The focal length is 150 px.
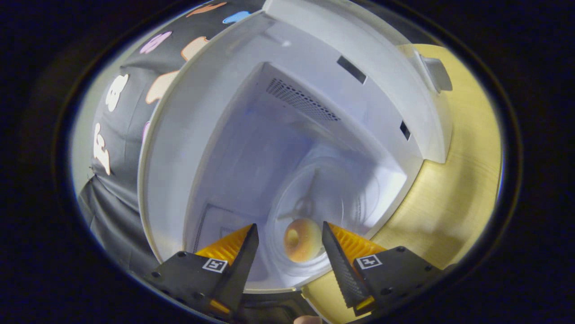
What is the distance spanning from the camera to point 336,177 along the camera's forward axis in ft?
0.70

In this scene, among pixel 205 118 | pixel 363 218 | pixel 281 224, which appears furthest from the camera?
pixel 281 224

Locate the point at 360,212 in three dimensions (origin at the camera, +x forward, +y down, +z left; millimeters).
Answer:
(150, 64, -87)

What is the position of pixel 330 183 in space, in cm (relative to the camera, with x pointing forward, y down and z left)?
(21.6, 3.2, -6.6)

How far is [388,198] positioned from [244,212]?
0.31 metres

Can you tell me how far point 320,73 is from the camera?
2.38 inches

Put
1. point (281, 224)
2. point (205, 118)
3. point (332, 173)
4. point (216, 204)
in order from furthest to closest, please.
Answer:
1. point (216, 204)
2. point (281, 224)
3. point (332, 173)
4. point (205, 118)

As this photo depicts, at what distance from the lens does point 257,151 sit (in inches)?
11.85

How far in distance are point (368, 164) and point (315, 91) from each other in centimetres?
14.5

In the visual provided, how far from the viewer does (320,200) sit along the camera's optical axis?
216 millimetres

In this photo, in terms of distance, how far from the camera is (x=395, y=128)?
8.9cm

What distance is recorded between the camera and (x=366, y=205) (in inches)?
5.86

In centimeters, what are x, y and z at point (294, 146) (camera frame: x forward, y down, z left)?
(31.5, -4.9, -1.3)

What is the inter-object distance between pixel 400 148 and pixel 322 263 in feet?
0.59

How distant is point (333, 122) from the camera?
105mm

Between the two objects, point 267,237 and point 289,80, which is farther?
point 267,237

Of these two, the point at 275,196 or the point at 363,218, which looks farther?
the point at 275,196

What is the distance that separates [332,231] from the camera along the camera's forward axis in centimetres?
11.9

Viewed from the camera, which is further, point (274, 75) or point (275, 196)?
point (275, 196)

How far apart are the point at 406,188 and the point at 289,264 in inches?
8.34

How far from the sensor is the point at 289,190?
29.0cm

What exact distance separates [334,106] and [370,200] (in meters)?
0.13

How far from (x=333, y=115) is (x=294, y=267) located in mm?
234
